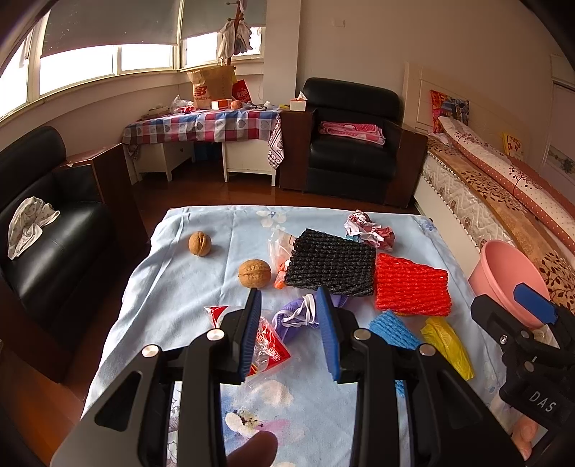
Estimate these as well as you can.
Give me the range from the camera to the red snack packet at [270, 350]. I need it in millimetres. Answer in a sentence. Relative to the camera, the red snack packet at [270, 350] sits at a depth of 184 millimetres.
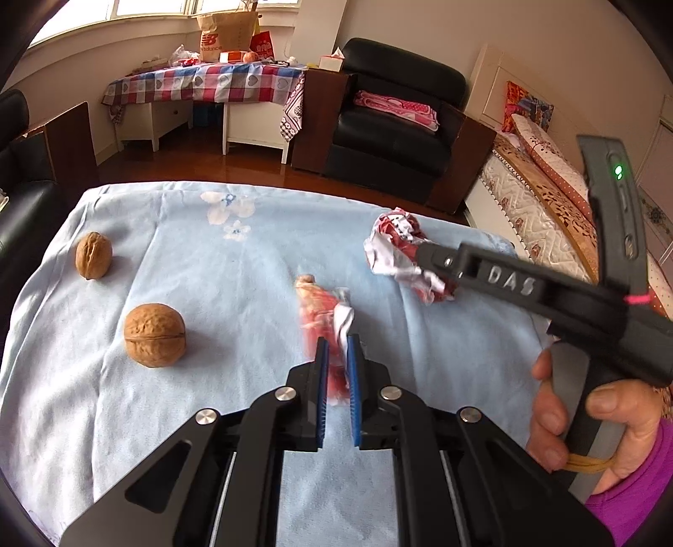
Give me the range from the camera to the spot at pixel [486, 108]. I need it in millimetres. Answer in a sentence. Relative to the camera, the spot at pixel [486, 108] sits at a depth of 1231 millimetres.
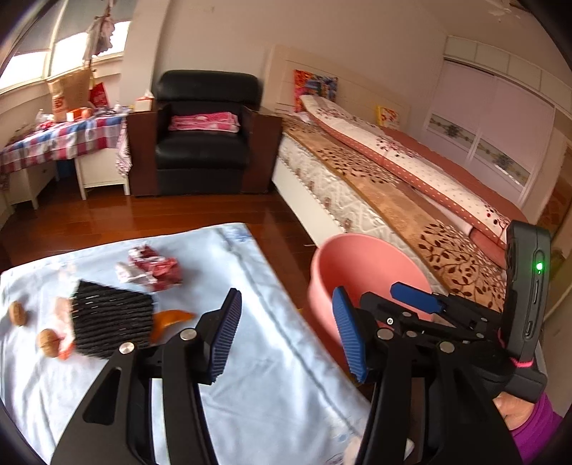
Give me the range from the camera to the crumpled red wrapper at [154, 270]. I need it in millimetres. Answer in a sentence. Relative to the camera, the crumpled red wrapper at [154, 270] sits at a depth of 240 millimetres.
